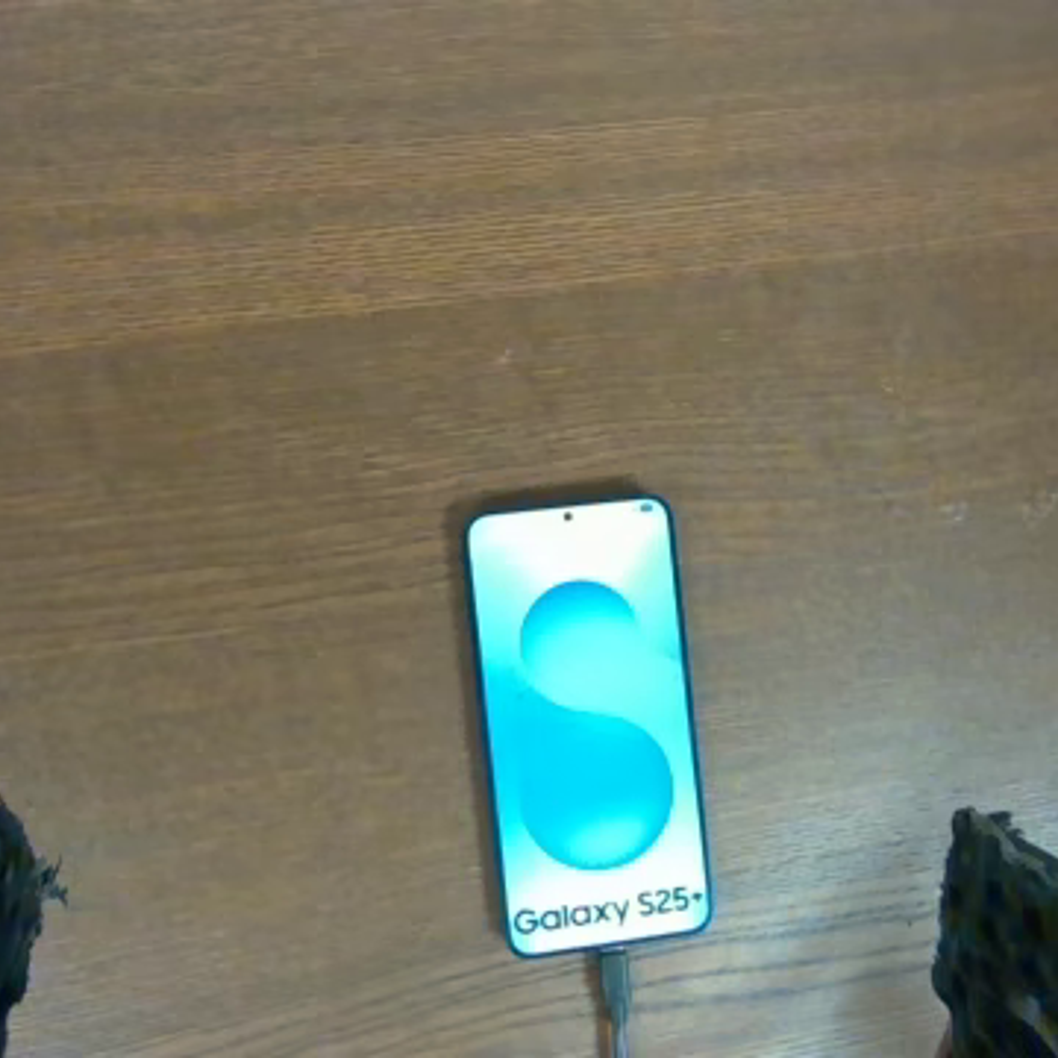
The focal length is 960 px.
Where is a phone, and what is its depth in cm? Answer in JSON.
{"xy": [580, 642], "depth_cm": 33.9}
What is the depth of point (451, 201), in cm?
34.8
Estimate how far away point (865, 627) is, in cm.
36.2
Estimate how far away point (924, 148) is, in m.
0.372
